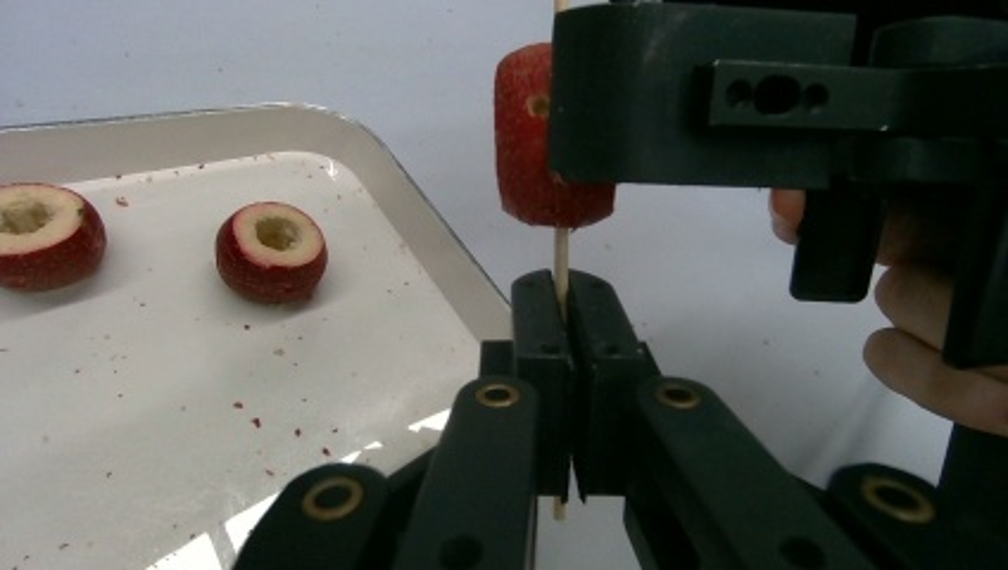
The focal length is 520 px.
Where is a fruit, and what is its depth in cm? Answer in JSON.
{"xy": [51, 219], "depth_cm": 13.4}
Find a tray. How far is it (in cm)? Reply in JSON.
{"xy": [186, 393], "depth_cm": 13.5}
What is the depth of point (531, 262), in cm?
21.7
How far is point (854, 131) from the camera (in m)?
0.070
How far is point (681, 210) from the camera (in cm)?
28.3
